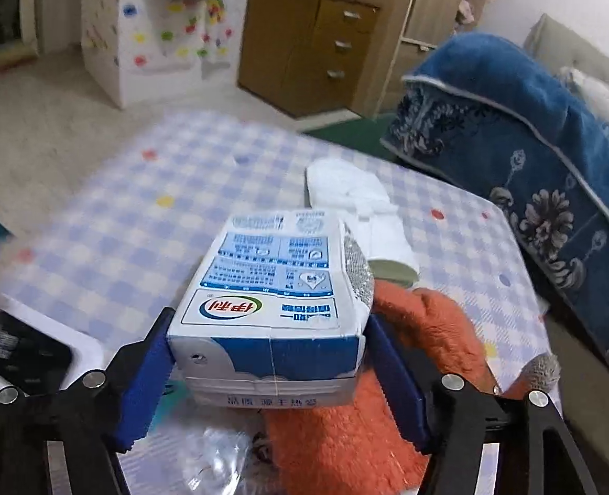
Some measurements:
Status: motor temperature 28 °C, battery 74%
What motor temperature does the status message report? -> The motor temperature is reported as 28 °C.
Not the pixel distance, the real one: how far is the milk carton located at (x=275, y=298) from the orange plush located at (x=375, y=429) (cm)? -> 8.3
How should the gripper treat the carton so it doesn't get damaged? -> Hold it by its sides with light, even pressure so the cardboard doesn't get crushed.
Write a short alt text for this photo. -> A robot gripper at a blue and white carton over a checked tablecloth in a home.
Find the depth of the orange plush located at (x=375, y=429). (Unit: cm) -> 13.5
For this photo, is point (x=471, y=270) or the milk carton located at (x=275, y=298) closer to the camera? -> milk carton located at (x=275, y=298)
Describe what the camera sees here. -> A gripper with black and blue fingers is around a blue and white carton above a table with a checked cloth. An orange fuzzy item, a folded white item and some clear plastic are also on the table. Behind it are a wooden cabinet with drawers and a blue floral cover draped over furniture.
